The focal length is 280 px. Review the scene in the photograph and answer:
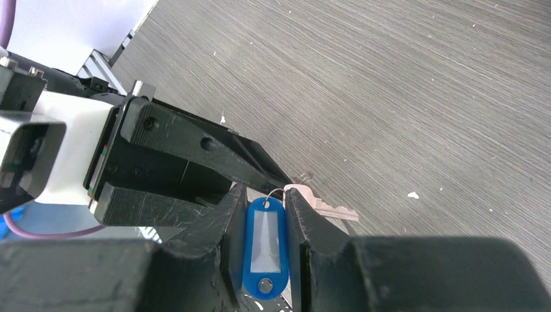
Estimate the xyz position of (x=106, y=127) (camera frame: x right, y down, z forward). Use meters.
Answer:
(-0.089, -0.017, 0.150)

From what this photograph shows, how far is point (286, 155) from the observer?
37.1 cm

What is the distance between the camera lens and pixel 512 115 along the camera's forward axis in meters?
0.272

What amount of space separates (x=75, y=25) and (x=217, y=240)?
703 mm

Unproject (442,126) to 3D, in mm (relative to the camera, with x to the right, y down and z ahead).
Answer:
(181, -35, 298)

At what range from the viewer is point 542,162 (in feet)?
0.838

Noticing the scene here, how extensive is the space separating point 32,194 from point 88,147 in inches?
1.31

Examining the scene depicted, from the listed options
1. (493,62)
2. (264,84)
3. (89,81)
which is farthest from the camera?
(264,84)

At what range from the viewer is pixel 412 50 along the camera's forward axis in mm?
325

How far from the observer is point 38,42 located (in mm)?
556

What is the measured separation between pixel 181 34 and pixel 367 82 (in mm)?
354

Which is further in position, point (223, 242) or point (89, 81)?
point (89, 81)

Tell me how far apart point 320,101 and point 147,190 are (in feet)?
0.863

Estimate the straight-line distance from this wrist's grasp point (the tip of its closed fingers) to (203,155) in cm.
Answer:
4.2

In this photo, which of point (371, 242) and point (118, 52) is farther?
point (118, 52)

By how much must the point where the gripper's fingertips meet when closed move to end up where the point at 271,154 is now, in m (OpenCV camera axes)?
(0.003, -0.025, 0.232)

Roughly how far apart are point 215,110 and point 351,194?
0.245 metres

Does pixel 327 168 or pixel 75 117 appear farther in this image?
pixel 327 168

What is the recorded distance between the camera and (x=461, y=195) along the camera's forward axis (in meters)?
0.278

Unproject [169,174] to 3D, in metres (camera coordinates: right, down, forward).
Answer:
(-0.064, 0.009, 0.174)

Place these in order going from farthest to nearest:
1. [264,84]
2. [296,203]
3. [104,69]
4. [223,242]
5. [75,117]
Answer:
[104,69] → [264,84] → [75,117] → [296,203] → [223,242]

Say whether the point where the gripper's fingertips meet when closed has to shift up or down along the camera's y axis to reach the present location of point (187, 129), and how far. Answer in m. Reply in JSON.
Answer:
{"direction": "up", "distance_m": 0.034}

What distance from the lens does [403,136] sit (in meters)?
0.313

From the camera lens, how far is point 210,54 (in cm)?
46.8

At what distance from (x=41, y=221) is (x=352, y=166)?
65.3cm

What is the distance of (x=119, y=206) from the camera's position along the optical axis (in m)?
0.144

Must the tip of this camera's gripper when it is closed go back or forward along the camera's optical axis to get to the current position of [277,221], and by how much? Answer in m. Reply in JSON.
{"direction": "back", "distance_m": 0.018}
